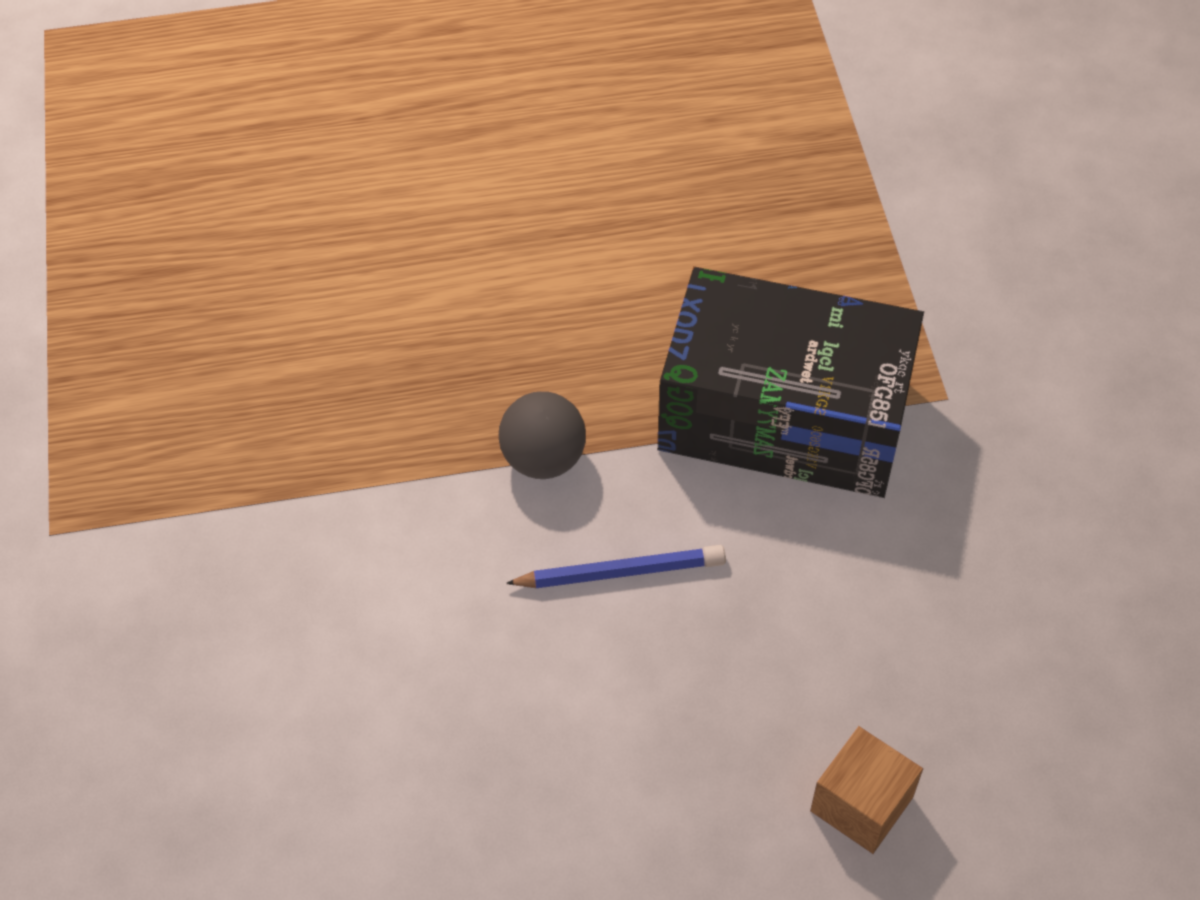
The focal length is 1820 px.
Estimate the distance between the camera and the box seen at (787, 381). 33.6 inches
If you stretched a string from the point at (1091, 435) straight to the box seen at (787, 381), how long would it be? 6.7 inches
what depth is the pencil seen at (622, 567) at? 33.8 inches
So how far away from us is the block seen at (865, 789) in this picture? 30.4 inches
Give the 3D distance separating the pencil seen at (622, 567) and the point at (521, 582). 1.9 inches
